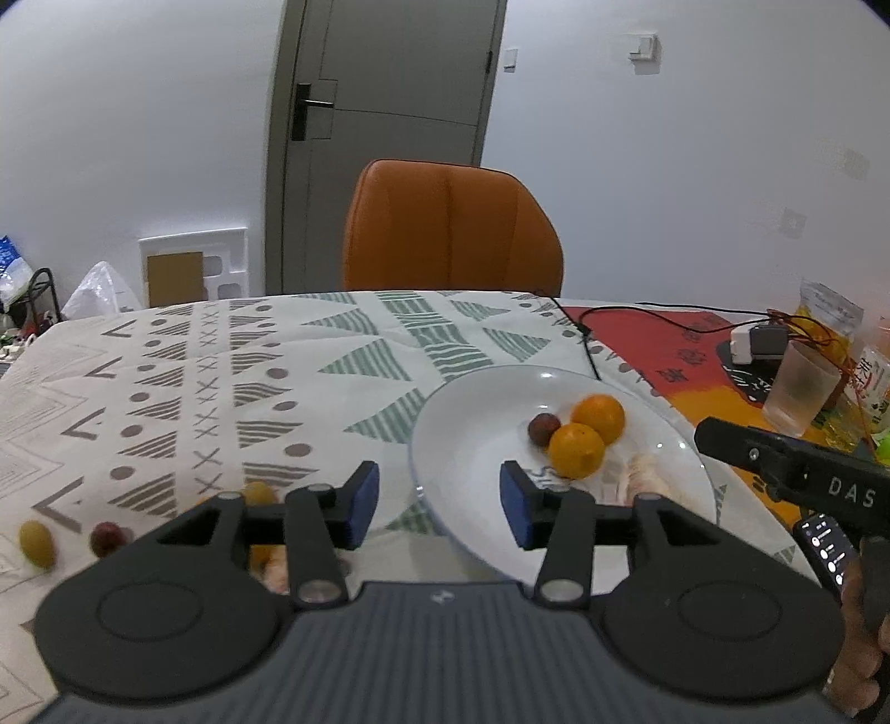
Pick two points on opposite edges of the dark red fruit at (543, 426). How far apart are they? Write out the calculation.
Physical size ~ 2.4 cm
Endpoints: (532, 442), (552, 414)
Size in the image = sqrt((552 - 532)**2 + (442 - 414)**2) = 34 px
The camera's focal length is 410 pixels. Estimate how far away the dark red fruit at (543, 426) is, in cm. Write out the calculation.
Distance = focal length * physical size / size in the image = 410 * 2.4 / 34 = 28.9 cm
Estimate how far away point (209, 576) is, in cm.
5.6
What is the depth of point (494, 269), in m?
0.841
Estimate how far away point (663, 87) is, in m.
0.755
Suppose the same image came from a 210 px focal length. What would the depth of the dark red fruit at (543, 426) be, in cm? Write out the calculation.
Distance = focal length * physical size / size in the image = 210 * 2.4 / 34 = 14.8 cm
